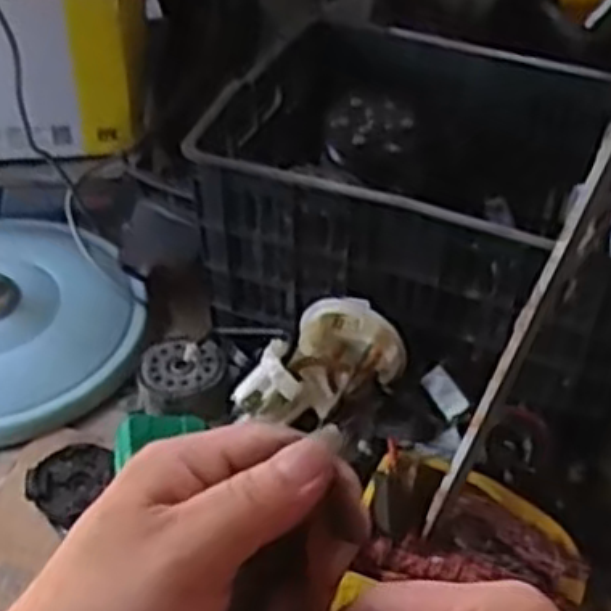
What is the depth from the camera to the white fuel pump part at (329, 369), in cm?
101.7
